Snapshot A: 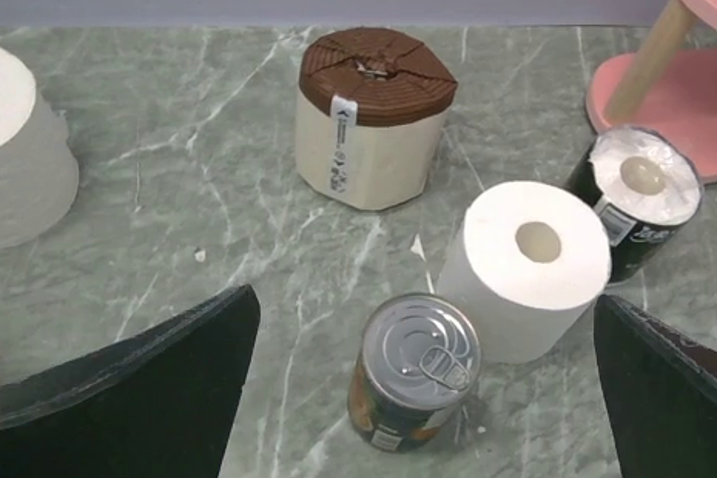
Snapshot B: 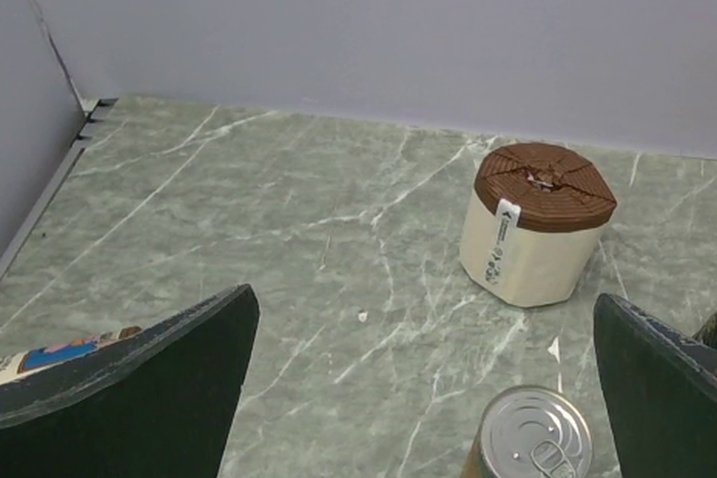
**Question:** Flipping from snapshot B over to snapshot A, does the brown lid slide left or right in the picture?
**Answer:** left

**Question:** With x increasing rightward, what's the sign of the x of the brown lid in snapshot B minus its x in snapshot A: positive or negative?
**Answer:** positive

